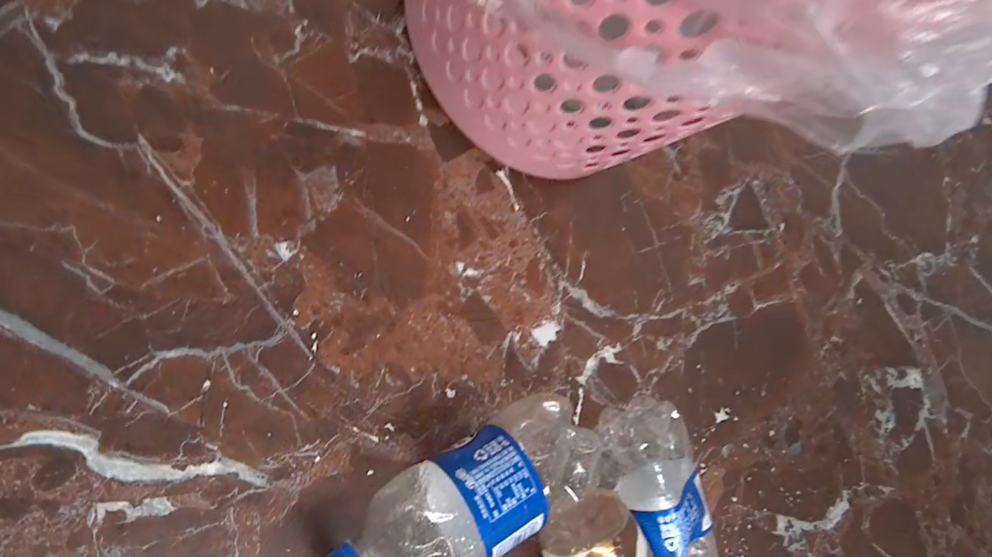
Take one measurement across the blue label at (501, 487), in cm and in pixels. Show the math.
Physical span ≈ 3.9 cm
Opposite edges: (468, 506), (535, 469)
Apparent span = √((535 - 468)² + (506 - 469)²) = 77 px
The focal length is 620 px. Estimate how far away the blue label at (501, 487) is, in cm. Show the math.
Depth = focal length × physical span / apparent span = 620 × 3.9 / 77 = 31.4 cm
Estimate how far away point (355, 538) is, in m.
0.329
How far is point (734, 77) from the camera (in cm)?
23.1
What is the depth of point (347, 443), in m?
0.335
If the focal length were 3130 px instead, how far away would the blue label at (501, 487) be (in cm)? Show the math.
Depth = focal length × physical span / apparent span = 3130 × 3.9 / 77 = 158.5 cm
